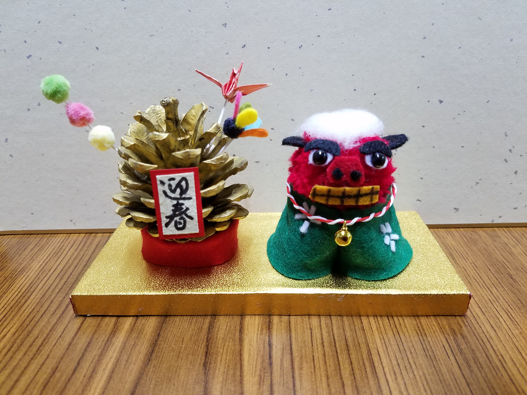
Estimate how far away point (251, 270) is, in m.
0.184
